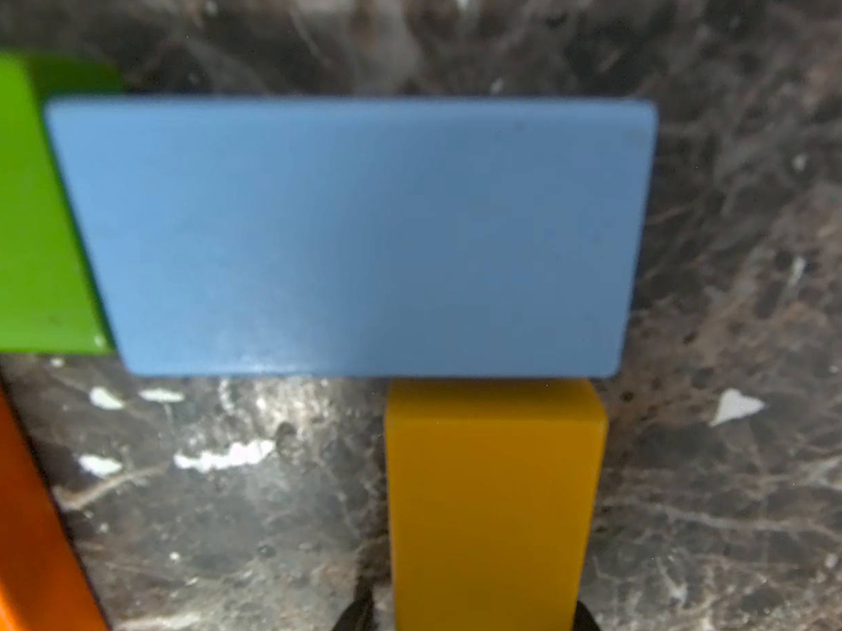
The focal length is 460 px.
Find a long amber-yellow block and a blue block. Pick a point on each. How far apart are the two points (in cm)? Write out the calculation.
Long amber-yellow block: pixel (492, 447), depth ≈ 6.0 cm
Blue block: pixel (305, 235), depth ≈ 5.0 cm
Gap across the image ≈ 3.1 cm
Depth gap = 6.0 - 5.0 = 1.0 cm
Straight-line distance = √(gap across the image² + depth gap²) = √(3.1² + 1.0²) = 3.3 cm
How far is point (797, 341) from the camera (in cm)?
7.2
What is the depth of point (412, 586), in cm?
7.0
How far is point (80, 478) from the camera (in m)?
0.081
